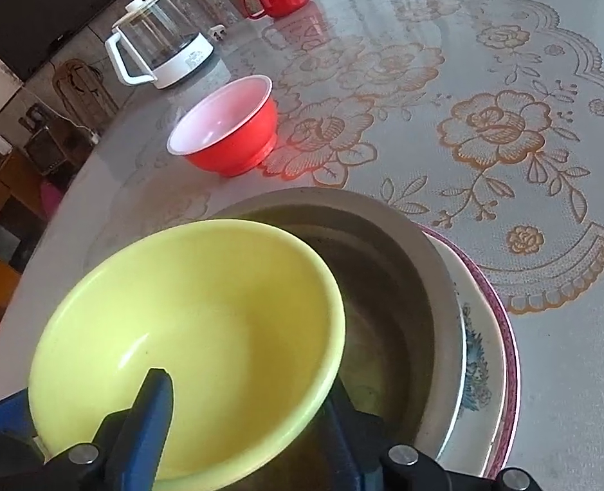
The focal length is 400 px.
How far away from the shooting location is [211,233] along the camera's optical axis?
0.154 metres

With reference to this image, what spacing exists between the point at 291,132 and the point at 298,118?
2.2 cm

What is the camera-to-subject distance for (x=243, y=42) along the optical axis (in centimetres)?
62.8

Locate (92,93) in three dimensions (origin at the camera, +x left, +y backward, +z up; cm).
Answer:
(122.9, -203.2, 95.3)

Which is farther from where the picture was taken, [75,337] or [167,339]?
[167,339]

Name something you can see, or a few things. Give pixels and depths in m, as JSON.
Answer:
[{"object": "glossy plastic yellow bowl", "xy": [197, 333], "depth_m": 0.158}, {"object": "steel bowl", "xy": [403, 287], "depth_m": 0.147}]

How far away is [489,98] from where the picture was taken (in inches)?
10.71

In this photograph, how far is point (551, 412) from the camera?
13.8 cm

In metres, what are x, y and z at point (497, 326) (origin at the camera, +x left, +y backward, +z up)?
(-0.076, -0.136, -0.029)

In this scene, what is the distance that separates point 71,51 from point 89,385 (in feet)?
8.019

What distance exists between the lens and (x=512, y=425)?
0.395ft

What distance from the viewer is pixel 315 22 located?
0.538 m

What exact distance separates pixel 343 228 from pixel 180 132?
25.9 centimetres

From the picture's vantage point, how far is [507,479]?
0.067 metres

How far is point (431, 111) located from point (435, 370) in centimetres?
23.7

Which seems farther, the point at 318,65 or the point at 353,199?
the point at 318,65

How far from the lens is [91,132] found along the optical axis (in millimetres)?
2214

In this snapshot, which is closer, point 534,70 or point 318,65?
point 534,70
